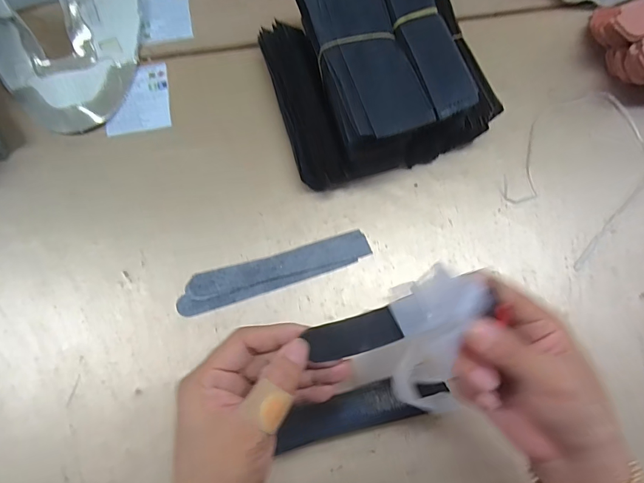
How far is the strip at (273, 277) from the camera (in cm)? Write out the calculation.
Endpoints: (176, 300), (367, 240)
Actual size ≈ 19.6 cm
Size in pixels = √((367 - 176)² + (300 - 240)²) = 200 px
Focal length ≈ 400 px
Depth = focal length · actual size / size in pixels = 400 · 19.6 / 200 = 39.2 cm
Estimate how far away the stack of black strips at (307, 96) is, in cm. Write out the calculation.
Endpoints: (277, 21), (329, 188)
Actual size ≈ 18.5 cm
Size in pixels = √((329 - 277)² + (188 - 21)²) = 175 px
Depth = focal length · actual size / size in pixels = 400 · 18.5 / 175 = 42.3 cm
